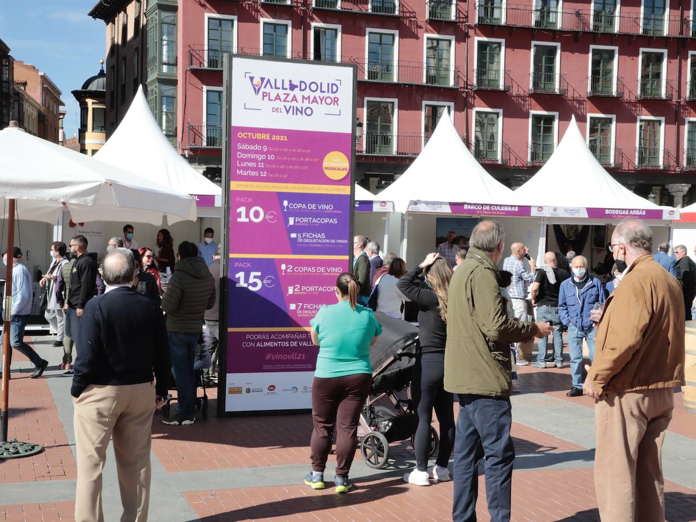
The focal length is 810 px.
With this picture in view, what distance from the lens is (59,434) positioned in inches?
305

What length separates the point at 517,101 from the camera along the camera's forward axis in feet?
128

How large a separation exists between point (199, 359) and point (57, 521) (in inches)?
141

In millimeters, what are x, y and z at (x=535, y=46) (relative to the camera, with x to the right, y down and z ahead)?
(9168, -10491, 39423)

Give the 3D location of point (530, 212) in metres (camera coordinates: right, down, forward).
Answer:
(4.27, -1.13, 18.84)

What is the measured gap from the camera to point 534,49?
3942cm

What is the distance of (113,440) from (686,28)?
4218 cm

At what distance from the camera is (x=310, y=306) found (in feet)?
28.5

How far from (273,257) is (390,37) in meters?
31.3

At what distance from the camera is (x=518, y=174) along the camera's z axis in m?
38.8

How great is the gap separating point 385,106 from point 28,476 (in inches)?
1294

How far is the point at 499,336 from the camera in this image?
4.82m

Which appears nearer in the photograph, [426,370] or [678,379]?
[678,379]

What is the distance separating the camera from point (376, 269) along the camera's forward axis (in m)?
12.6

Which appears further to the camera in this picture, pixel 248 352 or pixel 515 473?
pixel 248 352

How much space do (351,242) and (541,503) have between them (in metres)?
3.74

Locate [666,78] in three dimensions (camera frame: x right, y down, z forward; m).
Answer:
(16.04, -9.18, 40.54)

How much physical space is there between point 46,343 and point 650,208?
14158 mm

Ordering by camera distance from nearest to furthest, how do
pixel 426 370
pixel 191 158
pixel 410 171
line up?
pixel 426 370, pixel 410 171, pixel 191 158

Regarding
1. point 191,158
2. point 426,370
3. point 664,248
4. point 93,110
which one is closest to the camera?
point 426,370

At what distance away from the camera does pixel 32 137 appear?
22.6ft

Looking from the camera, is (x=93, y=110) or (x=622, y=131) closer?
(x=622, y=131)

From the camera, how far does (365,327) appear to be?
611cm
